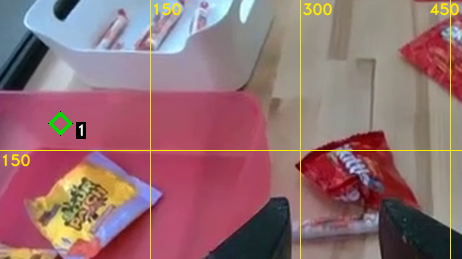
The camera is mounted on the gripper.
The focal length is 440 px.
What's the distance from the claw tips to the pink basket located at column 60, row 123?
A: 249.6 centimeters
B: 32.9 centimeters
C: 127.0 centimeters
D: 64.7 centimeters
B
